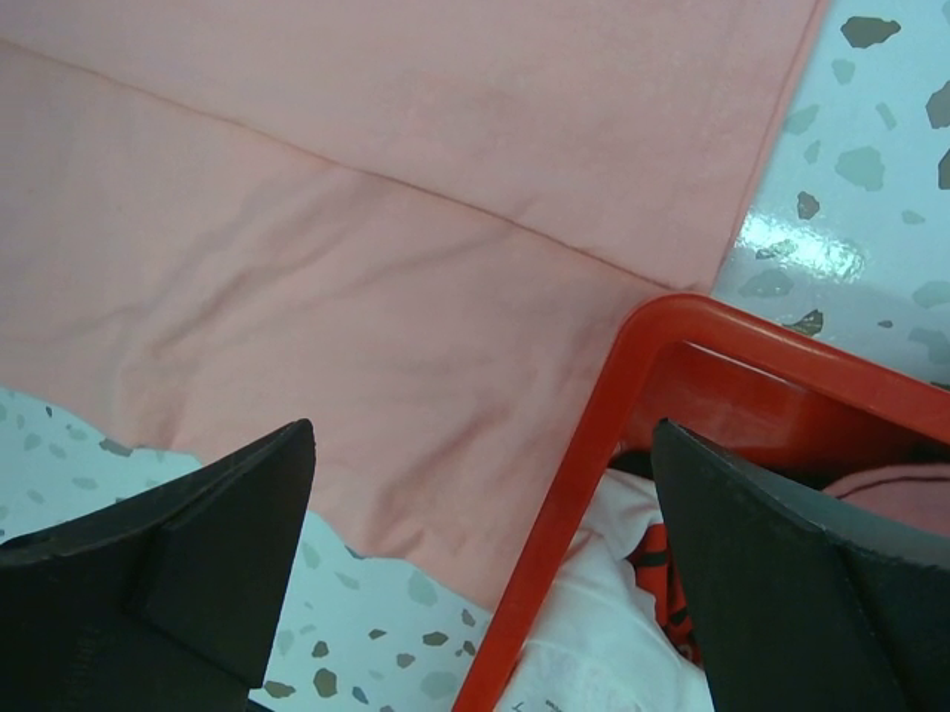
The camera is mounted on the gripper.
Tool tip moves 30 cm along its heading. Still short of the paler pink cloth at x=377, y=221 afterwards? Write 1 for yes and 0 for no. 0
Looking at the image, is the paler pink cloth at x=377, y=221 situated on the gripper's left or right? left
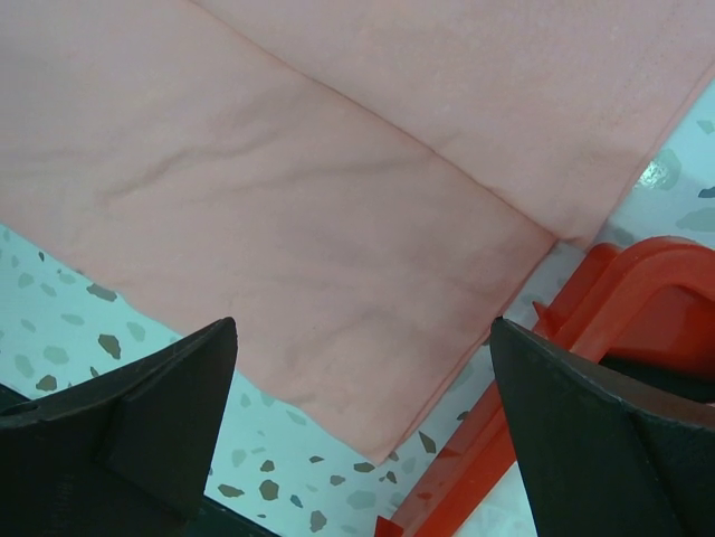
Tool tip moves 24 cm along its heading. Still short of the paler pink cloth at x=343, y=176 afterwards? Write 1 for yes and 0 for no. 0
Looking at the image, is the paler pink cloth situated on the gripper's left or right? left
